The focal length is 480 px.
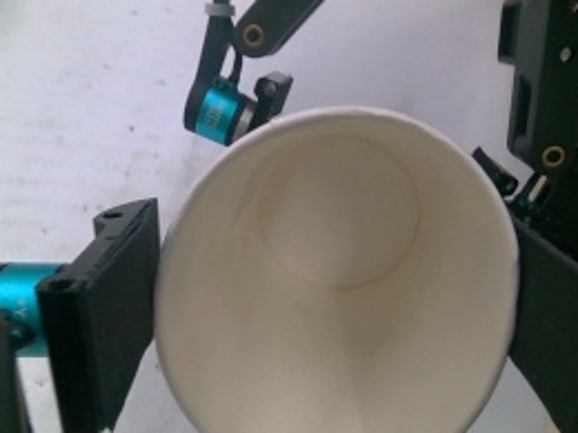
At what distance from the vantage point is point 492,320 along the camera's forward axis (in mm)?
91

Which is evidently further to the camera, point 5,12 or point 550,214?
point 5,12

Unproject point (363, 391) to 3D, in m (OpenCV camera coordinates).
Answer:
(0.016, 0.037, 0.102)

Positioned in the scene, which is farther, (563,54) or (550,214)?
(550,214)

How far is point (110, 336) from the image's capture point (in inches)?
2.95

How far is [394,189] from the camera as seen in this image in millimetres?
129

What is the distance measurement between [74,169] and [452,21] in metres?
0.225

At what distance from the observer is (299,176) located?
0.135 meters

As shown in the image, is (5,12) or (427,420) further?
(5,12)

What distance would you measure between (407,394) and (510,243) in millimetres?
36

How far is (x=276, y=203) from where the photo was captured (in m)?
0.139

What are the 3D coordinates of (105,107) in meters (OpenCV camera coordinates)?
(-0.094, -0.056, 0.245)

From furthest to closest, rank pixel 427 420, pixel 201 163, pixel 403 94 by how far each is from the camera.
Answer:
1. pixel 403 94
2. pixel 201 163
3. pixel 427 420

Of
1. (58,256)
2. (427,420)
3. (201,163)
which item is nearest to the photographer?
(427,420)

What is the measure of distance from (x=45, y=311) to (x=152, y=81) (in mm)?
207

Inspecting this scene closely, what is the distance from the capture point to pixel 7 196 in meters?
0.219

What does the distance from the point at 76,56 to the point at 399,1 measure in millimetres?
189

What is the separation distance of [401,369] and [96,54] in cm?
23.8

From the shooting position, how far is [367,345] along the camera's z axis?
116 millimetres

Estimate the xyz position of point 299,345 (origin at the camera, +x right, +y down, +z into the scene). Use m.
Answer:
(0.002, 0.031, 0.115)

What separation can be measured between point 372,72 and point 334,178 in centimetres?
15.1

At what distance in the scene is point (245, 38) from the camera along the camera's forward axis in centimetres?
11.4

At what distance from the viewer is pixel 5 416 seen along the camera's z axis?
2.04 inches
